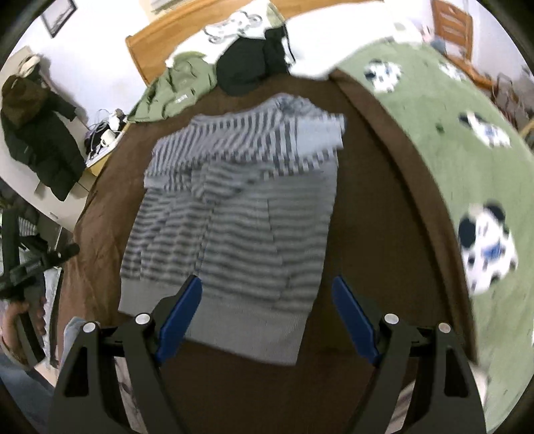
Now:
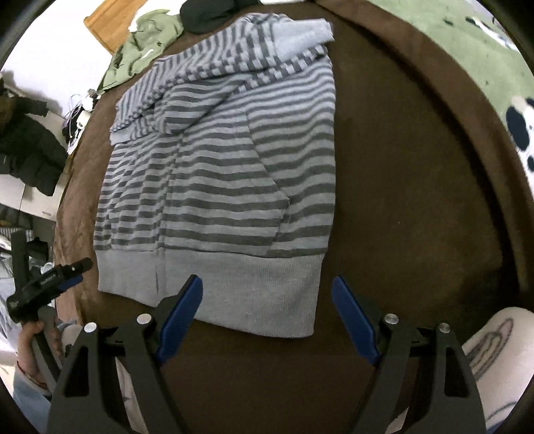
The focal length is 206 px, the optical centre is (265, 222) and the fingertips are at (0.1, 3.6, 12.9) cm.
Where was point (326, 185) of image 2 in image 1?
[317, 269]
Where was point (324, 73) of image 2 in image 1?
[330, 174]
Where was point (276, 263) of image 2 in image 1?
[277, 315]
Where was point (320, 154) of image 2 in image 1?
[316, 246]
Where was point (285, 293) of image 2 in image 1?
[280, 335]
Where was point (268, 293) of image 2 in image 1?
[269, 333]
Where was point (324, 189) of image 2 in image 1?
[315, 271]
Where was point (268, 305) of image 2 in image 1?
[268, 342]
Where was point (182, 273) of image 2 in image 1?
[207, 312]
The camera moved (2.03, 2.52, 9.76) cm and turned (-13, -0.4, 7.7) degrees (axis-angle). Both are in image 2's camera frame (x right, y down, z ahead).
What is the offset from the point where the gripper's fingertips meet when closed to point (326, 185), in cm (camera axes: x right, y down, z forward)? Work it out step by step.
Match in image 1: (317, 269)
Lens distortion: too large to triangulate
Estimated depth ≈ 18.0 cm
Right of the camera ≈ 5.6 cm
Down from the camera ≈ -3.4 cm
Offset = (right, down, depth) - fingertips = (5.6, -3.4, 18.0) - (0.1, 3.6, 12.9) = (5.5, -7.0, 5.1) cm
Between the fingers? no
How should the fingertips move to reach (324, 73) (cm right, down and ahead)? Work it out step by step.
Match in image 1: (330, 174)
Lens distortion: too large to triangulate
Estimated depth ≈ 20.1 cm
Right of the camera ≈ 7.4 cm
Down from the camera ≈ -18.8 cm
Offset = (right, down, depth) - fingertips = (7.4, -18.8, 20.1) - (0.1, 3.6, 12.9) = (7.3, -22.4, 7.2) cm
Between the fingers? no
